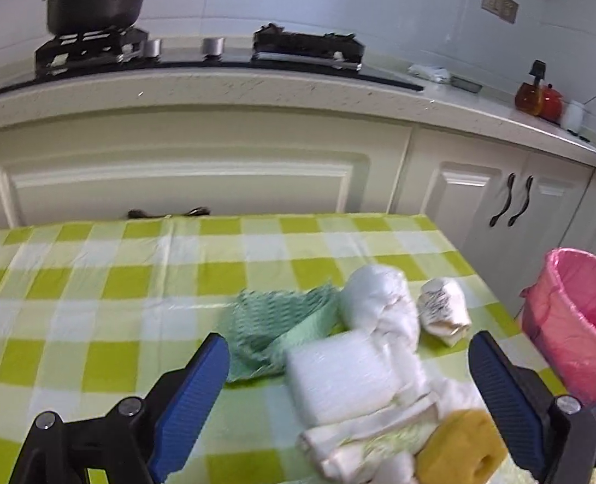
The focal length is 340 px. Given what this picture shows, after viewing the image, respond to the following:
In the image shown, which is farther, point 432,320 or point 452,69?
point 452,69

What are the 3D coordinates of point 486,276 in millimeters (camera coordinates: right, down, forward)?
(471, 87, 752)

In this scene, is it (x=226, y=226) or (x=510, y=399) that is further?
(x=226, y=226)

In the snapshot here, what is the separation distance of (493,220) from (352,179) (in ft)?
1.172

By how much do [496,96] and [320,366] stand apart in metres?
1.252

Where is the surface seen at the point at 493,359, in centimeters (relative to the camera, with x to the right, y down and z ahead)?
(5.9, 3.7, 8.7)

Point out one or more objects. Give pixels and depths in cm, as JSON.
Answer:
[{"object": "checked tabletop", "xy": [78, 326], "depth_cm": 28.8}, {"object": "yellow sponge", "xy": [460, 457], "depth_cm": 17.0}]

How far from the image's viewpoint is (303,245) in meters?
0.445

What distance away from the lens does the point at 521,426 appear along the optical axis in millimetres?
64

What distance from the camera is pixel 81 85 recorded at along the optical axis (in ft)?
1.069

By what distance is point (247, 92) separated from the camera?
38.5 cm

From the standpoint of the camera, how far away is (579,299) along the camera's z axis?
408mm

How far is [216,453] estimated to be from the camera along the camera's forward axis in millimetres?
213

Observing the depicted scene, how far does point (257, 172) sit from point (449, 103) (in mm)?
305

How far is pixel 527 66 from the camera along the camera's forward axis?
38.66 inches

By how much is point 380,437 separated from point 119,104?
1.447 ft

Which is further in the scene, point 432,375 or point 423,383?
point 432,375

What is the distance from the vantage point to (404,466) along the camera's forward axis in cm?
17.4
